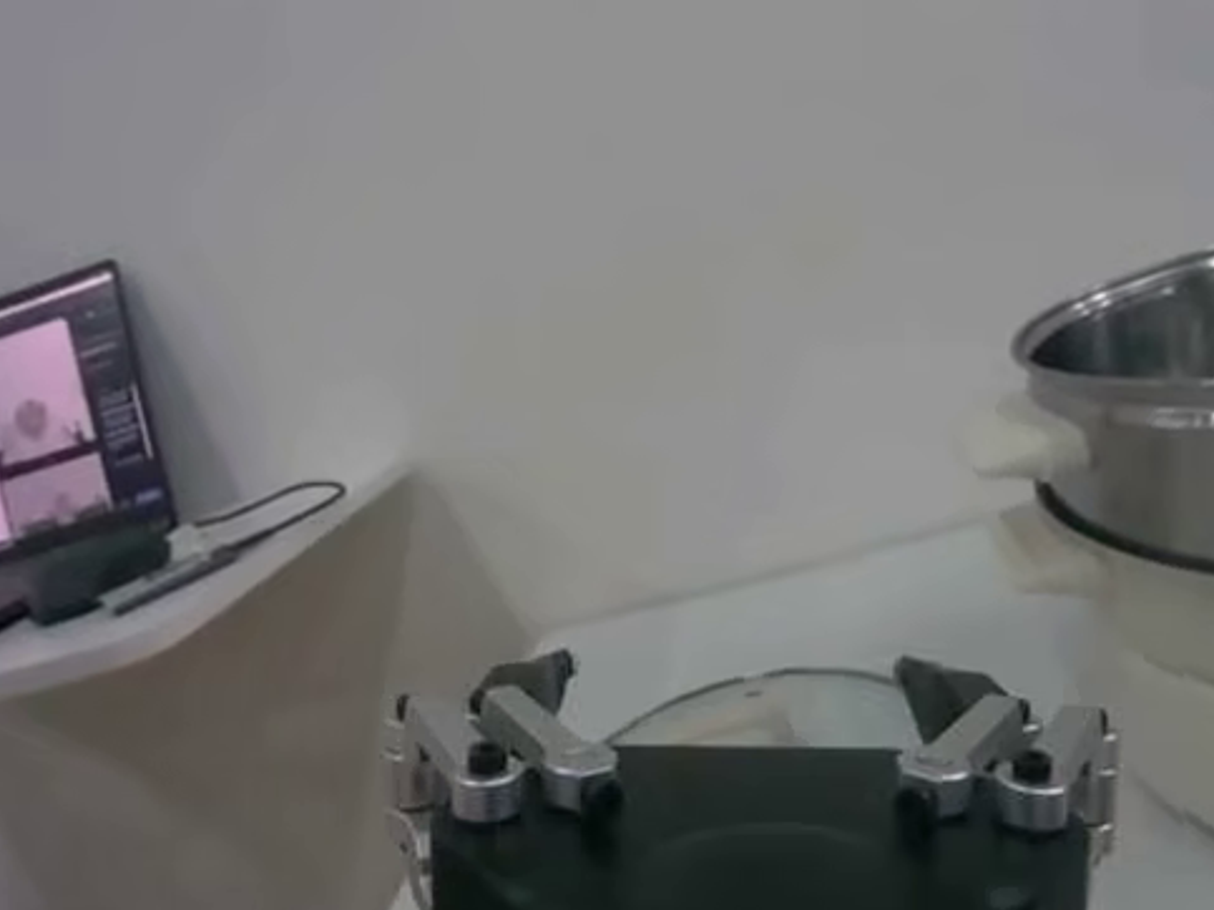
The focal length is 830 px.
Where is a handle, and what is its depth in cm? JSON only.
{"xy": [1021, 443], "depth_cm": 35.2}
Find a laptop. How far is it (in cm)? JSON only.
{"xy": [28, 453], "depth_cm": 75.8}
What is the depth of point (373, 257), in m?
0.732
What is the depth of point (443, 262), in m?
0.728
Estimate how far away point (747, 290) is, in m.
0.708
